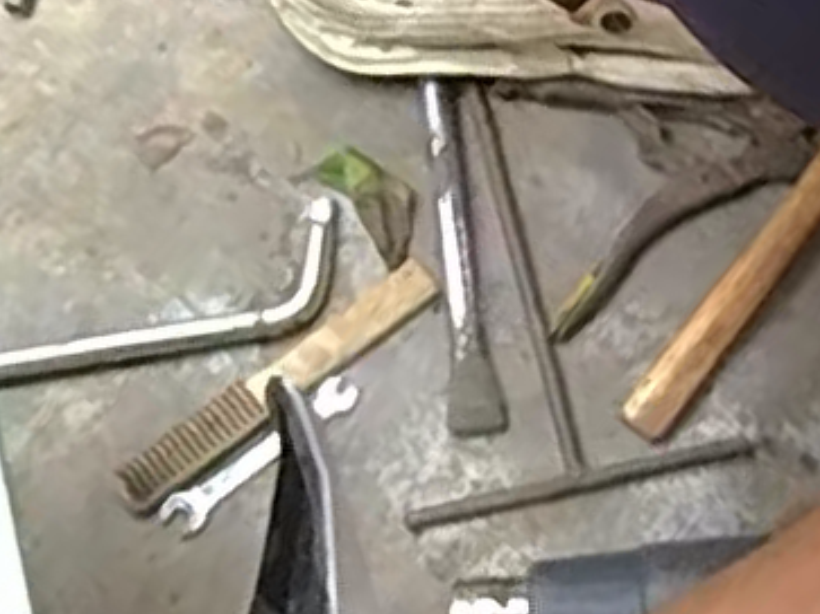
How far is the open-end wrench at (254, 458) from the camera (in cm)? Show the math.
Edges: (171, 525), (351, 380)
Physical size across the view ≈ 12.1 cm
Size in the image = √((351 − 171)² + (525 − 380)²) = 231 px
Focal length ≈ 1390 px
Distance from the camera = focal length × physical size ÷ size in the image = 1390 × 12.1 ÷ 231 = 72.8 cm
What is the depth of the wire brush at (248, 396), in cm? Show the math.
Edges: (124, 502), (431, 275)
Physical size across the view ≈ 20.2 cm
Size in the image = √((431 − 124)² + (502 − 275)²) = 382 px
Distance from the camera = focal length × physical size ÷ size in the image = 1390 × 20.2 ÷ 382 = 73.5 cm
